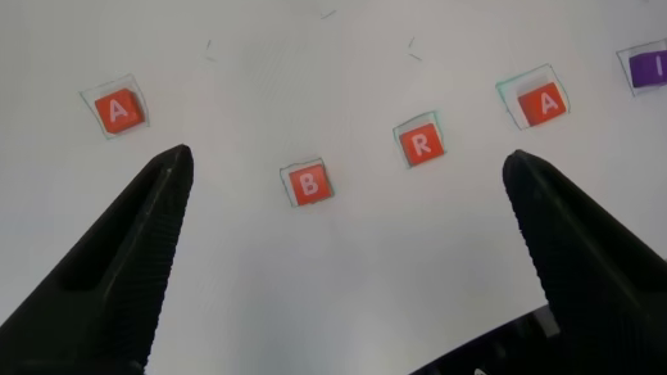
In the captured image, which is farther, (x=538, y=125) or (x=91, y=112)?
(x=538, y=125)

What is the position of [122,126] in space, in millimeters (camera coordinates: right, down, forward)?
(-181, -52, 345)

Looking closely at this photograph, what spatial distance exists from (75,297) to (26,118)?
365 mm

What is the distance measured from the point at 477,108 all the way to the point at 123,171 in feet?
1.067

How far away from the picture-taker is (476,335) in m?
0.388

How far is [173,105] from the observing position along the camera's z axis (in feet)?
1.184

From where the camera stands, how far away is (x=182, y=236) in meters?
0.361

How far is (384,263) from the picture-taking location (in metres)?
0.378

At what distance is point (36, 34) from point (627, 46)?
54.7cm

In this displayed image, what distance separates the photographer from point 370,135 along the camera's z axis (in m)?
0.377

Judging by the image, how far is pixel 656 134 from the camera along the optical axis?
40.4 centimetres

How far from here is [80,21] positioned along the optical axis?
35.3 centimetres

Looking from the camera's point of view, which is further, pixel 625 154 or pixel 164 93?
pixel 625 154

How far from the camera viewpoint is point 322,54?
0.373 m

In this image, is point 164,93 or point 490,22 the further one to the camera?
point 490,22

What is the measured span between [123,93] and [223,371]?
25.7 cm

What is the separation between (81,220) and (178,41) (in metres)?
0.180

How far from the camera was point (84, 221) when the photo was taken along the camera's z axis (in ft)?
1.161

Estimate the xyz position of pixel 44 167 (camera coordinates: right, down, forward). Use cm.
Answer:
(-25.5, -1.7, 35.0)

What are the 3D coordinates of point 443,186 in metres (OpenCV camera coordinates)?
(0.100, -0.001, 0.384)

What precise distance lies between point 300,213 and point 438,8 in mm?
228
